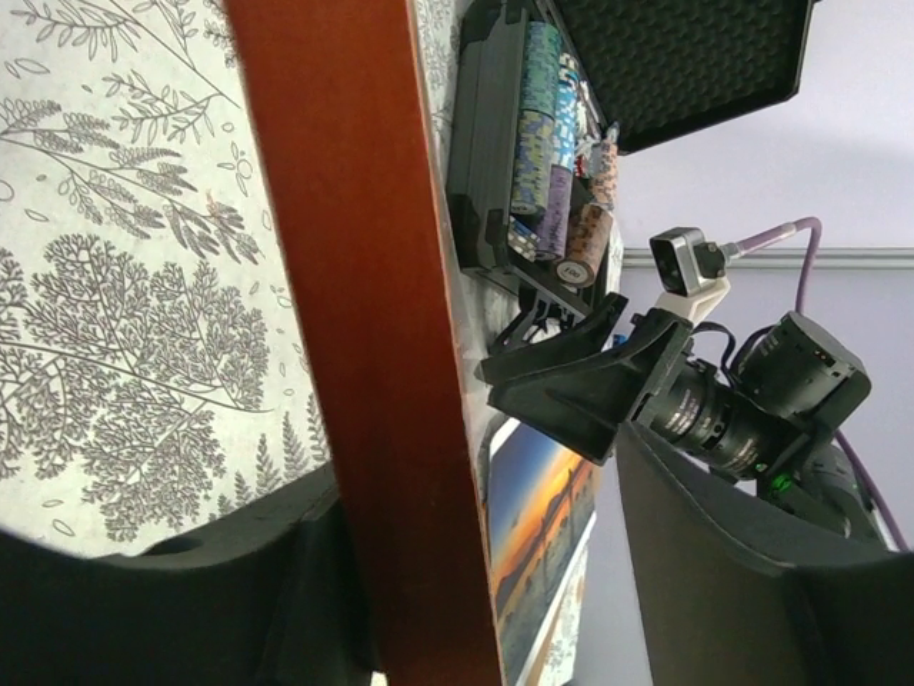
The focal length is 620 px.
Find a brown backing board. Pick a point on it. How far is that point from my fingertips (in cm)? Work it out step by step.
Where the fingertips would meet: at (513, 427), depth: about 14.9 cm
Brown backing board: at (329, 50), depth: about 6.0 cm
Ahead = object depth - fingertip depth = 6.0 - 14.9 = -8.9 cm
Right of the fingertips: about -1.7 cm
Down from the fingertips: about -4.8 cm
Straight-line distance = sqrt(ahead^2 + right^2 + down^2) = sqrt((-8.9)^2 + (-1.7)^2 + (-4.8)^2) = 10.3 cm
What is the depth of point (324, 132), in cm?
6.3
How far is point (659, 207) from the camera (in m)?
0.989
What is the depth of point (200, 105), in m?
0.240
